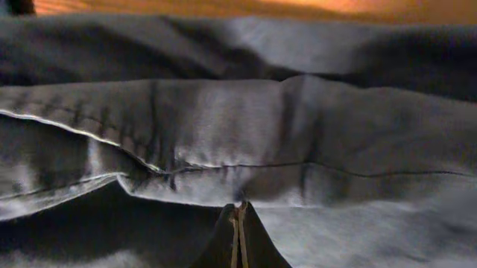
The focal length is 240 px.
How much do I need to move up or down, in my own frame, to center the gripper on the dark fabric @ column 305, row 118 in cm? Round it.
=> up by 3
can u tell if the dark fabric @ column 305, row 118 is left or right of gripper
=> right
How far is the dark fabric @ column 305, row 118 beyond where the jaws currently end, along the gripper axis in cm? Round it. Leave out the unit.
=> 3
